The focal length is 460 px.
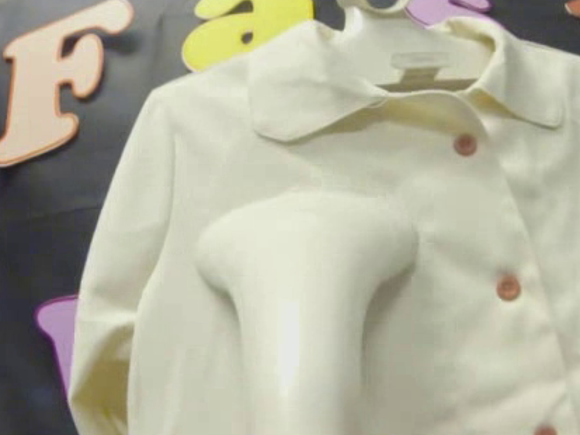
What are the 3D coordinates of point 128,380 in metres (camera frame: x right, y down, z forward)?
(-0.085, 0.095, 0.214)

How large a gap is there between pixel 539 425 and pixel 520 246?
0.116 metres

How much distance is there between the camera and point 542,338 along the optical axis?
21.4 centimetres

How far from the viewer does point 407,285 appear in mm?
232

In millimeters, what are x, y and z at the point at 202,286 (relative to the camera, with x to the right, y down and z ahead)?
(-45, 41, 233)

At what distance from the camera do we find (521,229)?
0.241 meters

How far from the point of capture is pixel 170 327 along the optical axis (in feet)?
0.732

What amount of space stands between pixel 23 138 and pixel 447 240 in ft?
2.206

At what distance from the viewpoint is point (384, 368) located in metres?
0.214

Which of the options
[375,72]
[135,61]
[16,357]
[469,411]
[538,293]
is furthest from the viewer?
[135,61]

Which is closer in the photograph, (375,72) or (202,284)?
(202,284)

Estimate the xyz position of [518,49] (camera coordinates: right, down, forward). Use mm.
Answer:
(179, -159, 314)

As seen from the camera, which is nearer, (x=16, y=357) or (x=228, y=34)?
(x=16, y=357)

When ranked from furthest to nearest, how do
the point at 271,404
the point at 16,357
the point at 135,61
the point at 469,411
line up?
the point at 135,61 > the point at 16,357 > the point at 469,411 > the point at 271,404

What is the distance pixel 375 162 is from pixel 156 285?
147 millimetres

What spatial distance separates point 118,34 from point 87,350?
699mm

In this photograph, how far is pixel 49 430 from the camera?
538 millimetres

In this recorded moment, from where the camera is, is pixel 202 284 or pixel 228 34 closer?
pixel 202 284

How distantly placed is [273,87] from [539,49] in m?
0.253

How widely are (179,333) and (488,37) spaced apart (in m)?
0.327

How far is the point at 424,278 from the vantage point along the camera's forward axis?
0.234 meters

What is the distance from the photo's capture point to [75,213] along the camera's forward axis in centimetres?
61.1

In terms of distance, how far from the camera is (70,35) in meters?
0.696
